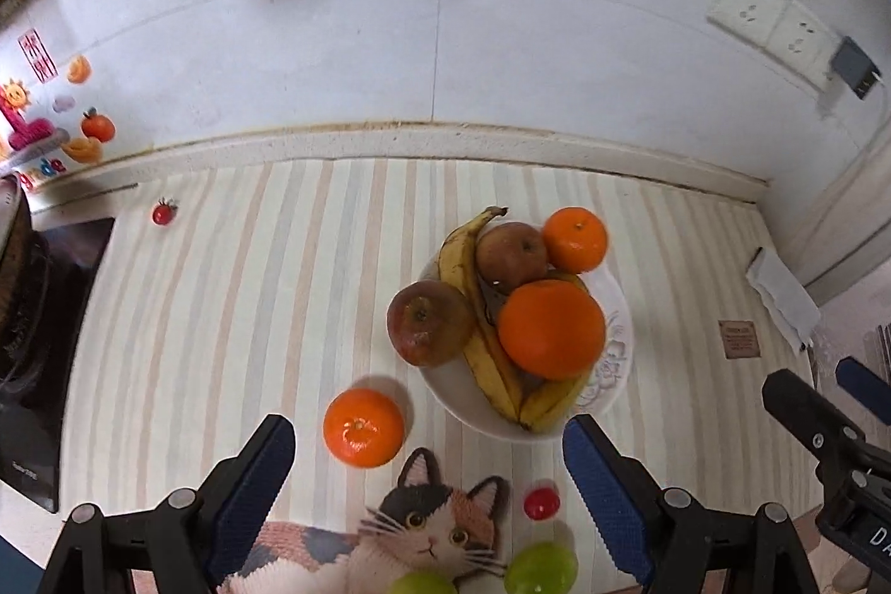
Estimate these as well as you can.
**Is the small orange at (362, 425) less wide than 0.1 metres?
Options: No | Yes**
Yes

**Please say whether the white plate at (454, 385) appears left or right of the small red fruit at (163, 214) in the photo.
Options: right | left**
right

**Looking at the picture, would you say the small orange at (362, 425) is left or right of the small red fruit at (163, 214)?
Options: left | right**
right

**Down or up in the picture: which way must the small orange at (362, 425) go to end up at the small red fruit at (163, 214)?
Options: up | down**
up

